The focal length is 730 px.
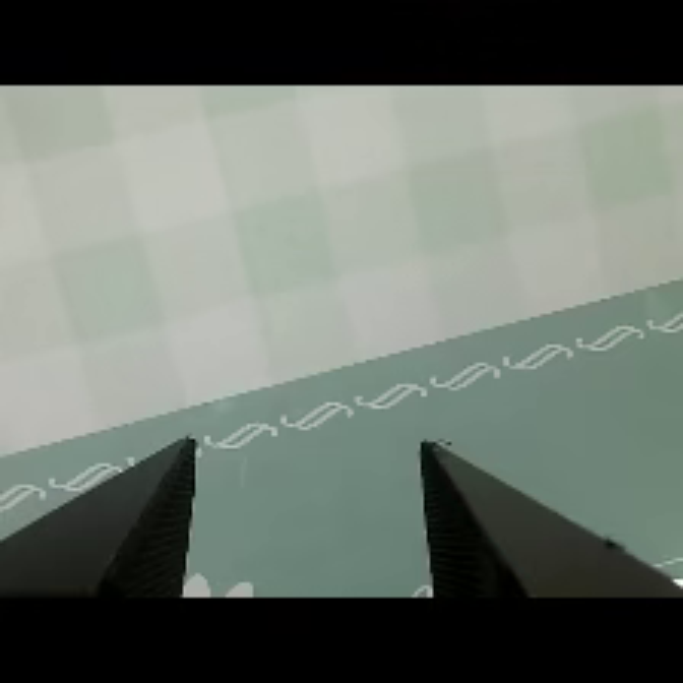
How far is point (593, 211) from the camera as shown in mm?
324

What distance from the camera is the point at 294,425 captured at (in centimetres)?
32.5

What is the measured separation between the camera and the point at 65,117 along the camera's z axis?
0.979 feet

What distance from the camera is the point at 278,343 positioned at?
0.319 meters

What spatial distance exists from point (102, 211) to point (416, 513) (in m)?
0.192

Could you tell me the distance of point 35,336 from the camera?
12.16 inches

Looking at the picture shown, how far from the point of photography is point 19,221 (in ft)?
0.991

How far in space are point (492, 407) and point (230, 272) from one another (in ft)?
0.434

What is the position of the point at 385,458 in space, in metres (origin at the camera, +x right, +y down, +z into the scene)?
(0.031, 0.048, 0.331)

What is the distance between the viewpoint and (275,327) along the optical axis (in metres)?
0.318

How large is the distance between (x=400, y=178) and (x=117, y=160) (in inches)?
4.69

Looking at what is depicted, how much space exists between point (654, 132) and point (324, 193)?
0.148 m

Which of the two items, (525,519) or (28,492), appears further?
(28,492)

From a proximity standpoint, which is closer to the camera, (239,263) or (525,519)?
(525,519)

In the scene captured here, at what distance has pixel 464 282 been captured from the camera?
323 mm

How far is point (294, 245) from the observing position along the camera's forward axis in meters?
0.314

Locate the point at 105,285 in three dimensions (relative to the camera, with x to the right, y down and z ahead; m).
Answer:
(-0.090, -0.029, 0.309)

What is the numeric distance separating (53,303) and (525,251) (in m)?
0.205

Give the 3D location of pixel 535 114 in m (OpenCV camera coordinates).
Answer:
(0.094, -0.103, 0.316)

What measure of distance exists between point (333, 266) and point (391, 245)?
27mm
